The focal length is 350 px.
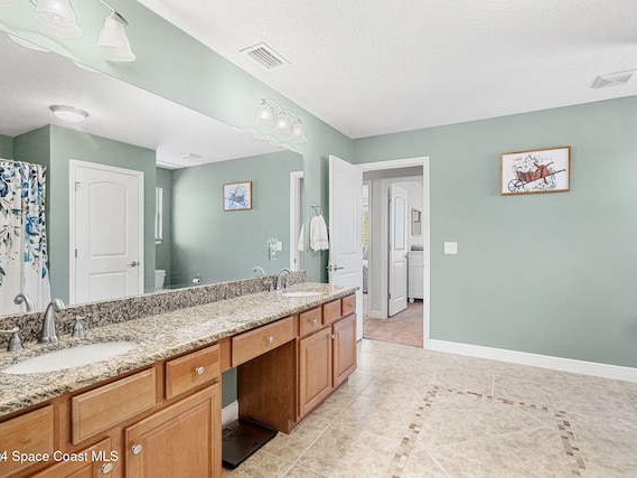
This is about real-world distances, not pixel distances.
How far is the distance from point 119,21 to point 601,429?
345 centimetres

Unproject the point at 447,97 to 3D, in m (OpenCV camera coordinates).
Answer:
(1.09, -1.19, 2.98)

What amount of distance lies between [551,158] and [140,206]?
10.9 ft

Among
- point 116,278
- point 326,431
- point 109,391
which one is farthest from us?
point 326,431

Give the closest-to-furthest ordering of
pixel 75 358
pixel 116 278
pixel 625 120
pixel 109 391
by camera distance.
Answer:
1. pixel 109 391
2. pixel 75 358
3. pixel 116 278
4. pixel 625 120

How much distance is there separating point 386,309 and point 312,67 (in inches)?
139

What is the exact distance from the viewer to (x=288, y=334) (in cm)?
207

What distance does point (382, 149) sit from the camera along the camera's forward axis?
4.01 m

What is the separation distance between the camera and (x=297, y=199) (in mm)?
3094

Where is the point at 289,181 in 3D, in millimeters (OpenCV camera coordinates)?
(-244, -484, 3009)

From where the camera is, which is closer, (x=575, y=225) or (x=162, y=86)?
(x=162, y=86)

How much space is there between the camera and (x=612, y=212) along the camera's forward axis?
9.59 feet

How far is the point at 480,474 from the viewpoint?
5.87 ft

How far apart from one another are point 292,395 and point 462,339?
84.0 inches

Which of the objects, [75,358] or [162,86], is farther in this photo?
[162,86]

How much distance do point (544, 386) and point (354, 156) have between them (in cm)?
292

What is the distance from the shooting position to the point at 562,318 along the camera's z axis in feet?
10.2

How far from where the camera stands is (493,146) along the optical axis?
3409 millimetres

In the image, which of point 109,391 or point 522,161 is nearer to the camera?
point 109,391

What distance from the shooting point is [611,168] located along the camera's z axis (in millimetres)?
2919

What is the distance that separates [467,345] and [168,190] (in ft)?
10.1

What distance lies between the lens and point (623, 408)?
2.43m

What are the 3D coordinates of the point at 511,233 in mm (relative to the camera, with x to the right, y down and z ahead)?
(1828, -54, 3331)
